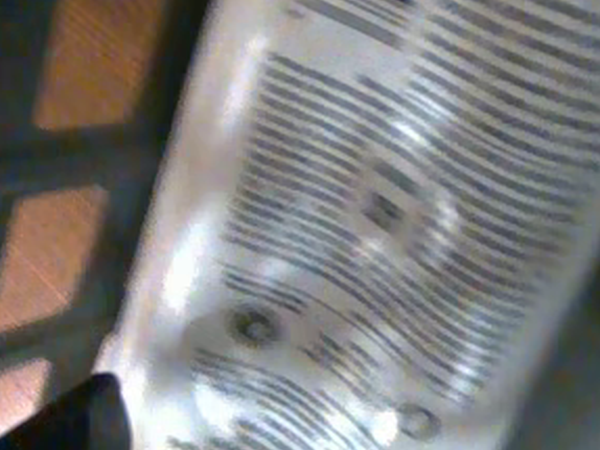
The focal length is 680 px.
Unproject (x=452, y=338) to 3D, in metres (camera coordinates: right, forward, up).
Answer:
(0.019, 0.085, -0.014)

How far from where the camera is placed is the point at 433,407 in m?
0.091

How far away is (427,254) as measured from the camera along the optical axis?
0.265 ft

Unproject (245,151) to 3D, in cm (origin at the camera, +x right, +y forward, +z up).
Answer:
(-0.6, 8.6, 0.9)

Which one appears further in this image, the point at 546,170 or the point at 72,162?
the point at 72,162

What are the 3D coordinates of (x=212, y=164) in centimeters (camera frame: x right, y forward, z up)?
(-1.1, 9.0, 0.8)

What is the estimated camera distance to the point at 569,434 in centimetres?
11.1

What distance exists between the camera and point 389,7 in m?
0.068

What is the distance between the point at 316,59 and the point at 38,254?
51mm

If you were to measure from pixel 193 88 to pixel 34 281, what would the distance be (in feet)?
0.126

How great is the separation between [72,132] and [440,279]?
0.050 metres

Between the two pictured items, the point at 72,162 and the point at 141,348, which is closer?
the point at 72,162

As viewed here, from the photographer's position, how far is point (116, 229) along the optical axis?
107 mm

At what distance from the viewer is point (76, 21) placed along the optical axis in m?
0.080

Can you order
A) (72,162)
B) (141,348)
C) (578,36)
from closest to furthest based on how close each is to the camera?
(578,36)
(72,162)
(141,348)

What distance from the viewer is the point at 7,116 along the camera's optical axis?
83 mm

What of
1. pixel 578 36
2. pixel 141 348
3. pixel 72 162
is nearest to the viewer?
pixel 578 36

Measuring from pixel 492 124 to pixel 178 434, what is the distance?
0.251 feet

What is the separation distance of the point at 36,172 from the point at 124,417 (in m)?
0.037

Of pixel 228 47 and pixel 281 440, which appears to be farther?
pixel 281 440

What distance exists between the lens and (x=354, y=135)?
77mm

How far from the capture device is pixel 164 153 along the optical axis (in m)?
0.102
